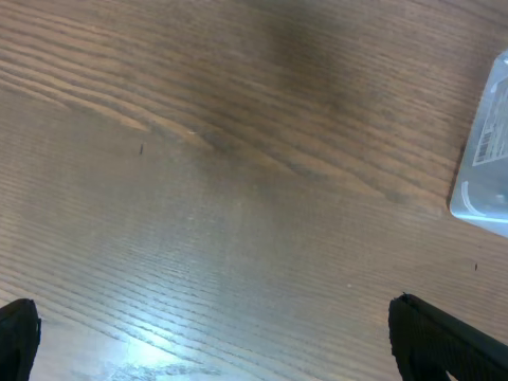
Along the viewing direction, how far away is the container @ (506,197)? (in centimeters) Digits only. 23.2
I need to line up with the container. How far sideways? (in centimeters) Digits only. Positive means right. +19.2
